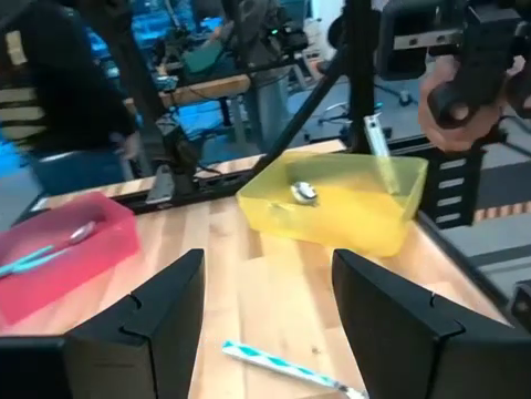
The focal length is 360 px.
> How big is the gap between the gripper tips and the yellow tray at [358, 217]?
The yellow tray at [358, 217] lies roughly 0.392m from the fingertips.
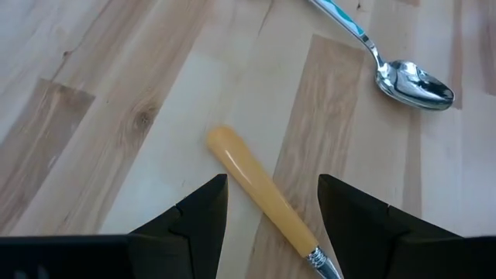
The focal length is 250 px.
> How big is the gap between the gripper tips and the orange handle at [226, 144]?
The orange handle at [226, 144] lies roughly 0.063m from the fingertips.
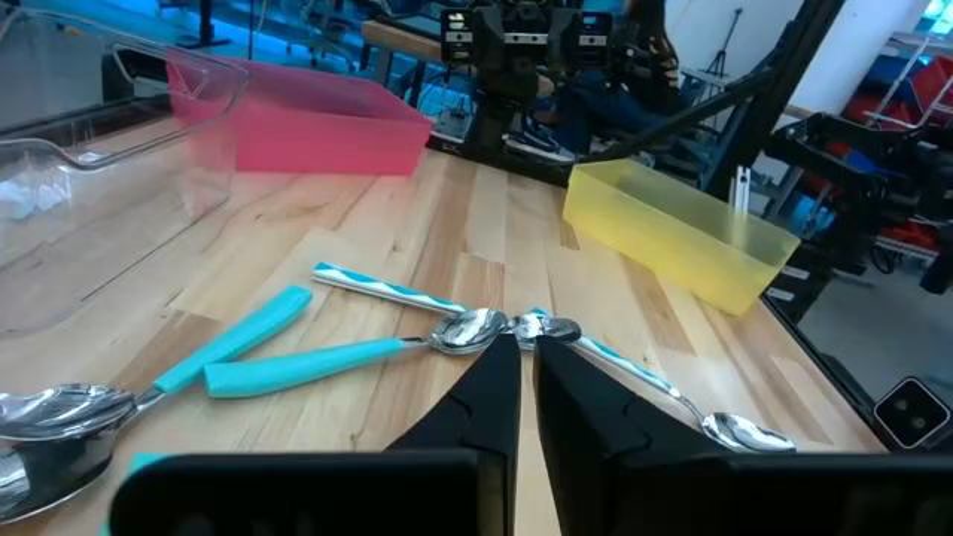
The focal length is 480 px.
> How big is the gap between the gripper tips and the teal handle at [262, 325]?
The teal handle at [262, 325] lies roughly 0.219m from the fingertips.
